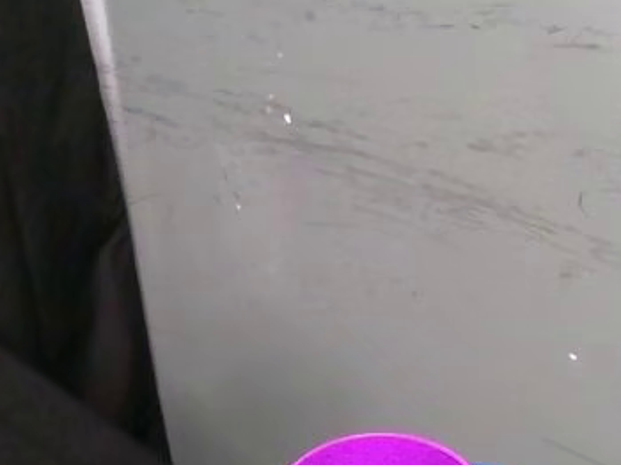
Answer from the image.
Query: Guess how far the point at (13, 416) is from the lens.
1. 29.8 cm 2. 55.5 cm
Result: 2
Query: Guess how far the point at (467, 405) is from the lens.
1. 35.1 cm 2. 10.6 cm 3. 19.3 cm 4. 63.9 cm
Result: 4
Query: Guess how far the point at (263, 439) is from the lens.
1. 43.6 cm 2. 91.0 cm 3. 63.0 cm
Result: 2
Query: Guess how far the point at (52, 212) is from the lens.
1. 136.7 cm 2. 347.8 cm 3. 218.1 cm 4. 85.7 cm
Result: 4
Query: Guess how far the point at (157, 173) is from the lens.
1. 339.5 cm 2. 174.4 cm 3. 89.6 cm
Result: 3
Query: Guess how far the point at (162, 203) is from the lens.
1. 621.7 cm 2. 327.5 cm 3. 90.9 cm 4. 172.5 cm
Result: 3
